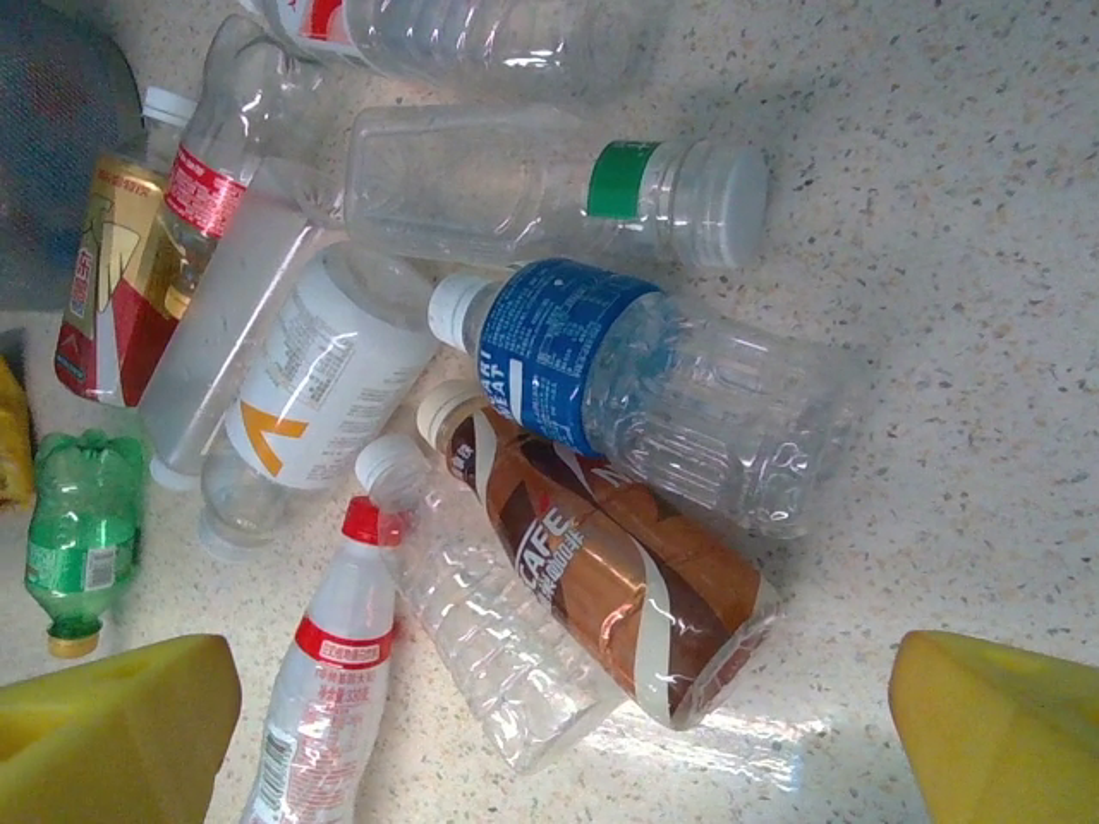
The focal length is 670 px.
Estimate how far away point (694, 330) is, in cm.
20.2
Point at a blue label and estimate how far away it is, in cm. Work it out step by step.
Pixel: (546, 321)
Edge pixels: (528, 428), (585, 264)
Apparent size = sqrt((585 - 528)**2 + (428 - 264)**2) = 174 px
Physical size ~ 6.0 cm
Depth = focal length * physical size / apparent size = 670 * 6.0 / 174 = 23.1 cm
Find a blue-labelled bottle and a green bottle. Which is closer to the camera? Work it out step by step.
Blue-labelled bottle: pixel (723, 412), depth ~ 19.1 cm
Green bottle: pixel (90, 476), depth ~ 44.2 cm
Depths: 19.1 < 44.2
Closer to the camera: blue-labelled bottle
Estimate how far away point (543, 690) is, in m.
0.24
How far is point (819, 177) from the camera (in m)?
0.23
